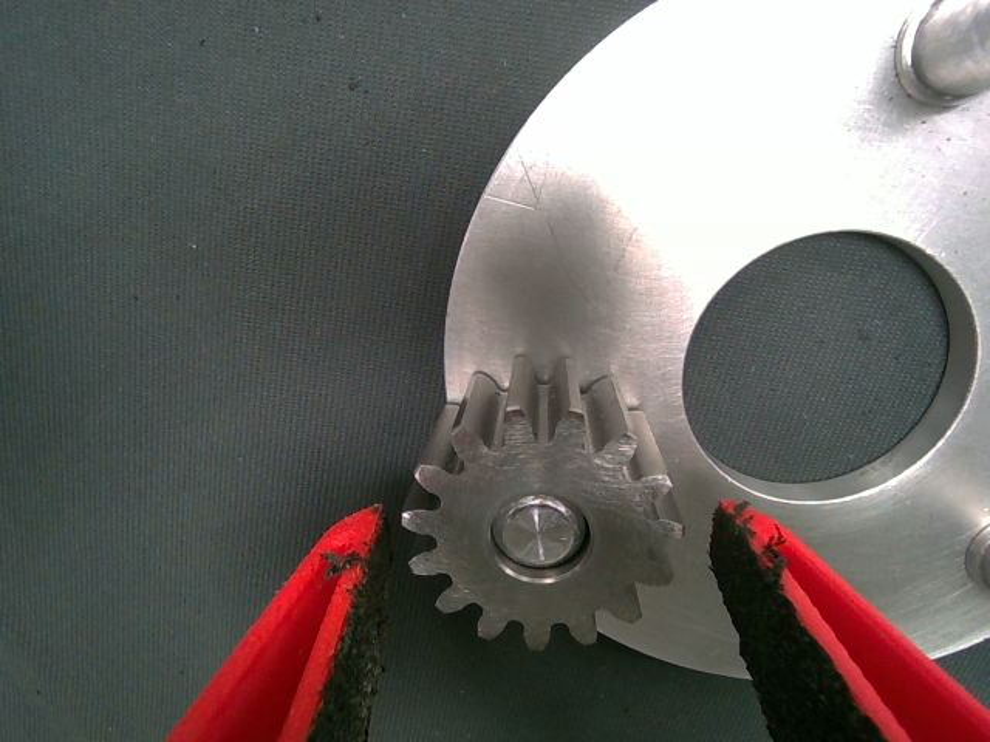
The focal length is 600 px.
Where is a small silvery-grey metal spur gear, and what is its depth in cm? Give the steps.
Location: (554, 517)
Edge pixels: (420, 466), (665, 542)
Size in pixels = √((665 - 420)² + (542 - 466)²) = 257 px
Actual size ≈ 3.7 cm
Distance = focal length · actual size / size in pixels = 600 · 3.7 / 257 = 8.6 cm
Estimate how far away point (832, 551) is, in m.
0.116
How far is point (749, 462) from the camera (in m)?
0.116
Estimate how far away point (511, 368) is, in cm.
10.7
